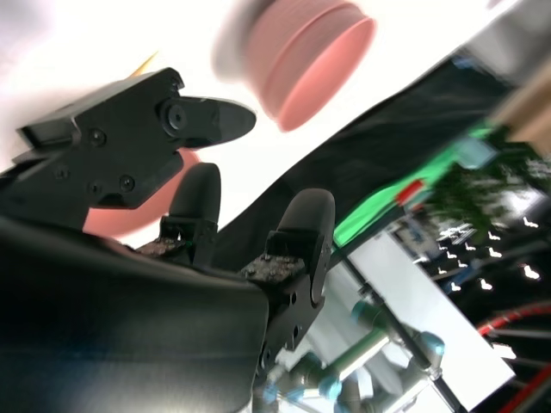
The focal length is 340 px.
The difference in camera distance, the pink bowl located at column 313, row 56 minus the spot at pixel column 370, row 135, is -705 mm.
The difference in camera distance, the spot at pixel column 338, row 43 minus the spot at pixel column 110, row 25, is 103 mm.
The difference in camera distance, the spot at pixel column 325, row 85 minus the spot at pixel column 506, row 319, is -4176 mm.
